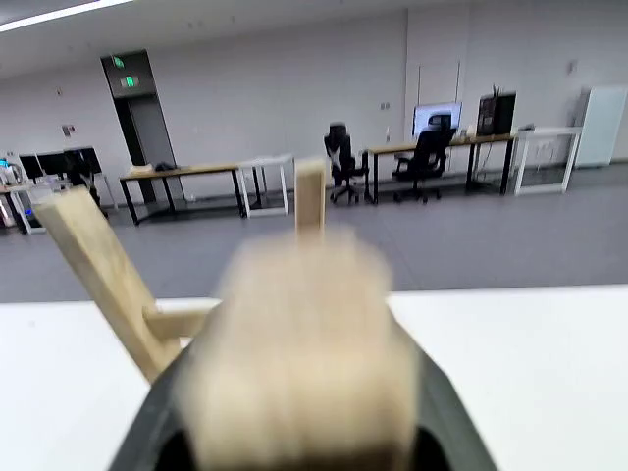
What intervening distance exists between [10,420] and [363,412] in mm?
481

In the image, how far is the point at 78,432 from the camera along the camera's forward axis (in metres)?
0.317

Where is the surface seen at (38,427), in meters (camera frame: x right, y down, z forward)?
(-0.304, 0.188, 0.325)

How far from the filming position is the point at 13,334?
497 millimetres

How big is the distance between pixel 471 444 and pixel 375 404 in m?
0.020

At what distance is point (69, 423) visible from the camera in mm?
328

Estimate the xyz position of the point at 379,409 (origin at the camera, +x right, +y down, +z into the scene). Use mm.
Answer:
(13, 28, 56)

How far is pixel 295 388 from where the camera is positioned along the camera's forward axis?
0.057 metres

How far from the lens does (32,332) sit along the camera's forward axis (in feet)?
1.628

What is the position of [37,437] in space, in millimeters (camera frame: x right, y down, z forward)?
(-294, 192, 313)

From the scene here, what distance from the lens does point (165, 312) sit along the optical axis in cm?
18.1

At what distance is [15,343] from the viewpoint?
47.1cm

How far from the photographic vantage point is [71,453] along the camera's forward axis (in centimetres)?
29.6

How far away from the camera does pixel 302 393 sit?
56mm
